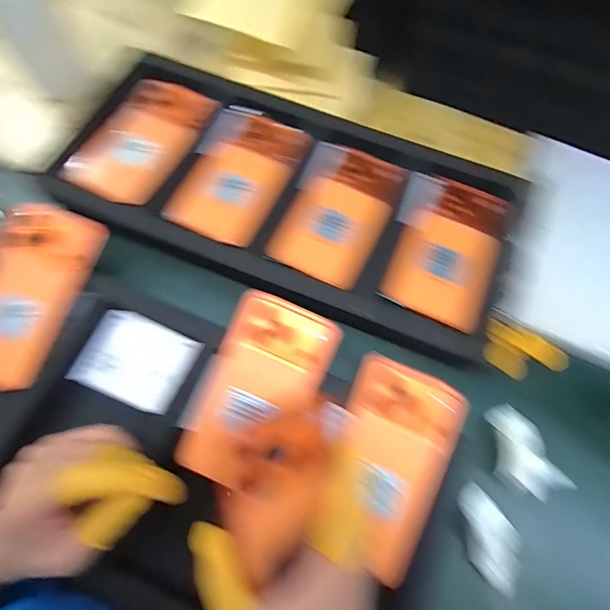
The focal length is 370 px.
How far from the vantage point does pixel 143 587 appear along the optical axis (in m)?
0.281

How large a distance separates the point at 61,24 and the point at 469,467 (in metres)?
0.913

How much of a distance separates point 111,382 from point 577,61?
548mm

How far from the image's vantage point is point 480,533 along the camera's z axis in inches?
12.49

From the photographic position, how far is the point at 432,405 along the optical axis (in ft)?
1.027

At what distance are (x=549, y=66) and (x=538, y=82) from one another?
0.054ft

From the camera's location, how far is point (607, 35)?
0.348 m

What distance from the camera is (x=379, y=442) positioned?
1.036ft

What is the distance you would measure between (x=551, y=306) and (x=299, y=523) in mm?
340

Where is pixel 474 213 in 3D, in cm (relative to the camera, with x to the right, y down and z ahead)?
(18.2, -9.8, 39.7)

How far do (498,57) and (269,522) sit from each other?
0.463 metres

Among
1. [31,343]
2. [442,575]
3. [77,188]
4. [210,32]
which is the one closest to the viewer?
[442,575]

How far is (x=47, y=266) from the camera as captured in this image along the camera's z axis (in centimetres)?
35.2

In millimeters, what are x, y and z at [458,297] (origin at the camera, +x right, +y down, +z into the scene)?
(147, -7, 355)

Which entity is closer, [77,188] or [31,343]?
[31,343]

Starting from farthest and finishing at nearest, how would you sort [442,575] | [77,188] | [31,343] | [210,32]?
1. [210,32]
2. [77,188]
3. [31,343]
4. [442,575]

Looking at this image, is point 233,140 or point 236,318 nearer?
point 236,318

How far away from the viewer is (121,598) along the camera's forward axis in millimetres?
274

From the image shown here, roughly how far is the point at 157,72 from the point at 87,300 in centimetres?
32.0

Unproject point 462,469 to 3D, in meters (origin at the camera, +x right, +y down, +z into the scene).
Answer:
(0.146, 0.153, 0.345)

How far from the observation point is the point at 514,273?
39.0 cm

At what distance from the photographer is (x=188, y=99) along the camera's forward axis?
1.514 feet

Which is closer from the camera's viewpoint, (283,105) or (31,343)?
(31,343)
